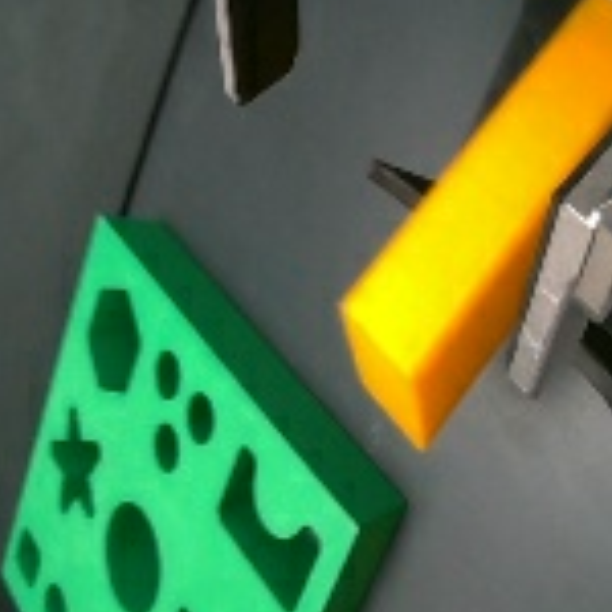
> Of the two, the spot at (499, 108) and the spot at (75, 463), which one is farther back?
The spot at (75, 463)
> Which would the camera see as farther away: the spot at (365, 426) or the spot at (450, 267)?
The spot at (365, 426)
> Of the spot at (26, 536) and the spot at (430, 401), which sits deeper in the scene?
The spot at (26, 536)
> At what distance from the camera does the spot at (348, 267) appear?
About 35.9 cm
> The spot at (365, 426) is how far from the spot at (75, 463)?
About 21.9 cm
> need distance the spot at (450, 267) to the spot at (26, 536)
About 39.8 cm
